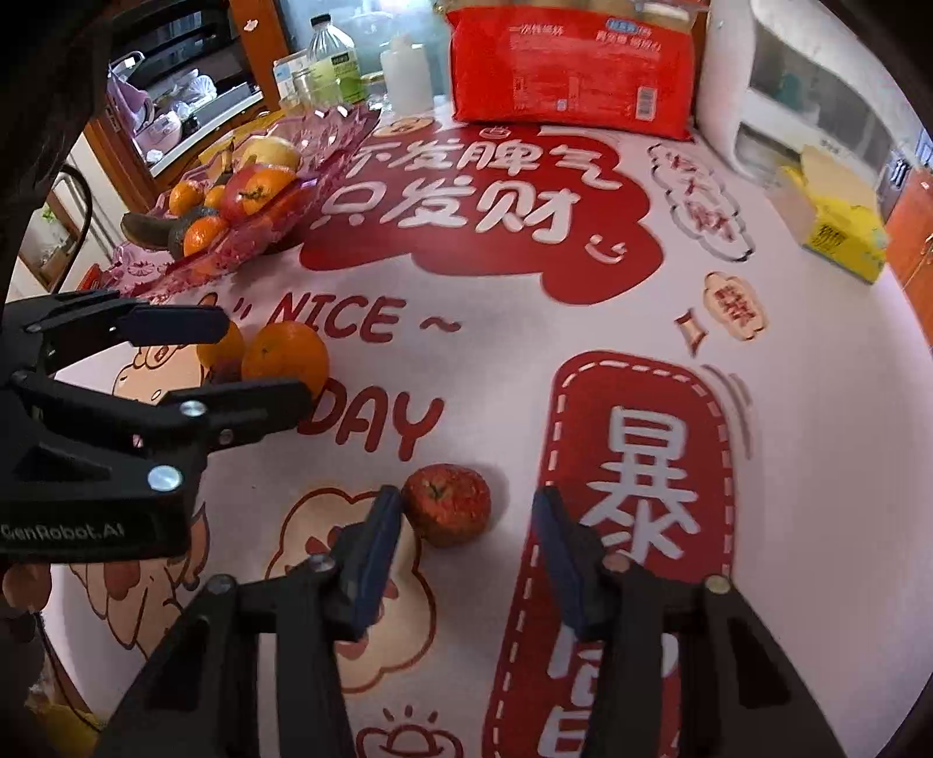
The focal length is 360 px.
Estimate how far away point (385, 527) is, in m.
0.094
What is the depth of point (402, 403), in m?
0.163
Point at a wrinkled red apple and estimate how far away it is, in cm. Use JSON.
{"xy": [448, 504], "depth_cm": 11.5}
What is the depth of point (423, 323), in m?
0.184
